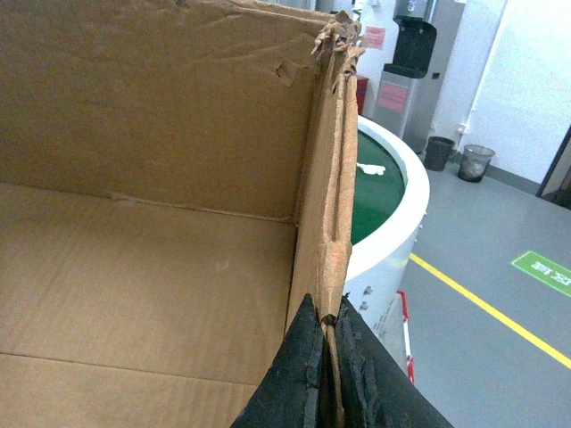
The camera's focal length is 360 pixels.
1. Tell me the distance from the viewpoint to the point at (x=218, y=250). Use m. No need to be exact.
0.31 meters
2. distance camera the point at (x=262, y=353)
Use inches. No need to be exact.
10 inches
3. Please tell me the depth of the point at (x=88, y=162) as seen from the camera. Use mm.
302 millimeters
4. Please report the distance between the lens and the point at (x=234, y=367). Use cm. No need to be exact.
25 centimeters
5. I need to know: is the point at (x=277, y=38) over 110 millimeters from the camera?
Yes
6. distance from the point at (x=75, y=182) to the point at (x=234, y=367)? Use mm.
220 millimeters
